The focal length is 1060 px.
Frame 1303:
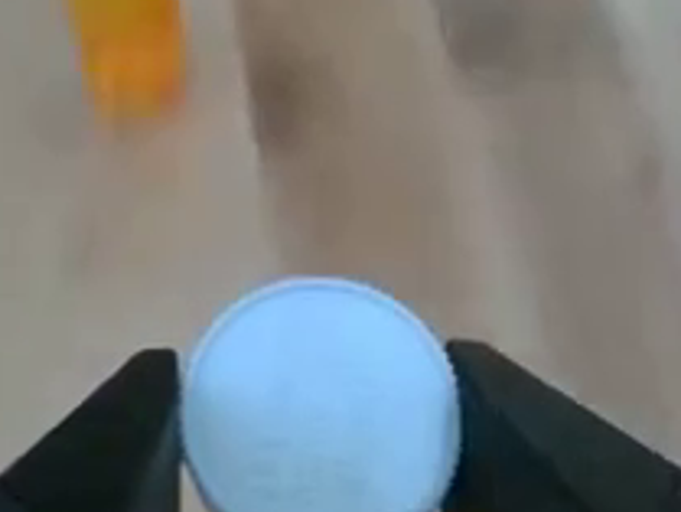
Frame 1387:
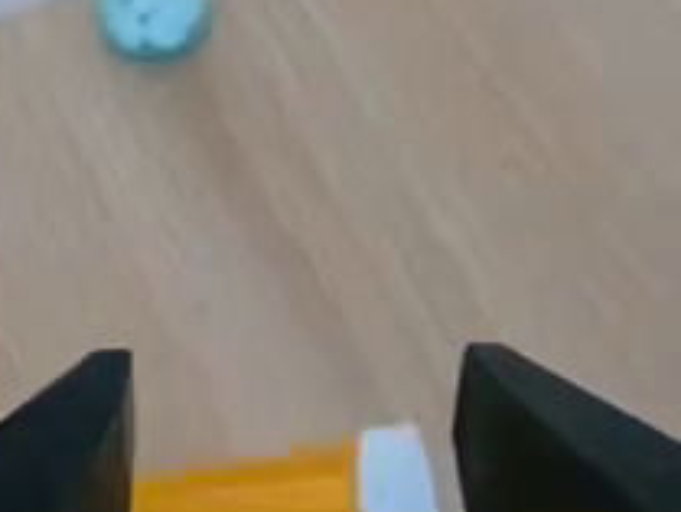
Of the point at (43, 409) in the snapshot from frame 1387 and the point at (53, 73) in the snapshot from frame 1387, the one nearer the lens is the point at (43, 409) in the snapshot from frame 1387.
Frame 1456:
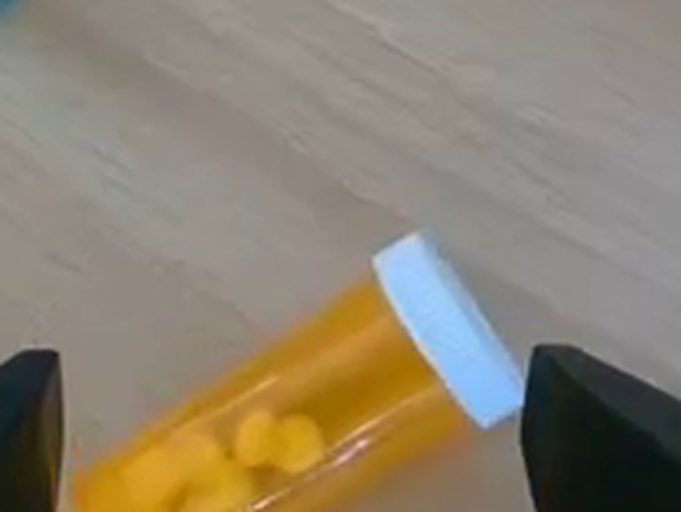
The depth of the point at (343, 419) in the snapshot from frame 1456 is 5.7 inches.
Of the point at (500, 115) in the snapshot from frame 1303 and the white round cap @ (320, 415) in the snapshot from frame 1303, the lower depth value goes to the white round cap @ (320, 415) in the snapshot from frame 1303.
